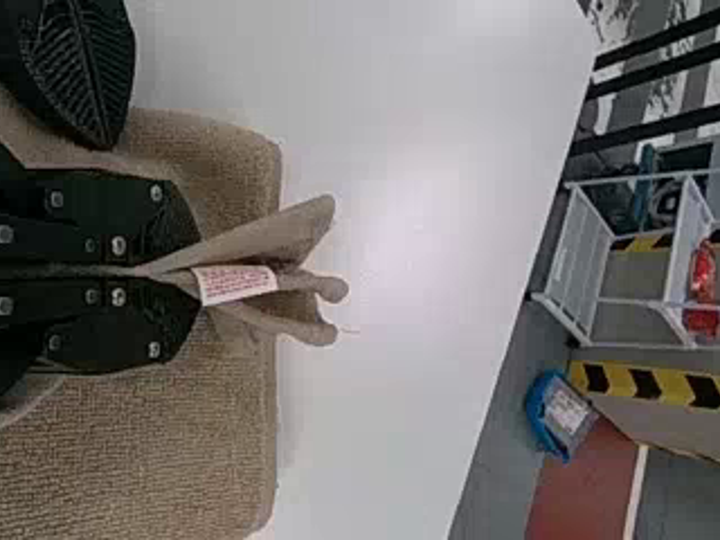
depth to the point at (142, 428)	23 centimeters
the point at (707, 73) vs the point at (478, 435) depth delta	299 centimeters
lens-to-point at (52, 430) distance	21 centimeters
the point at (183, 149) camera depth	25 centimeters
distance camera to the point at (388, 408)	34 centimeters
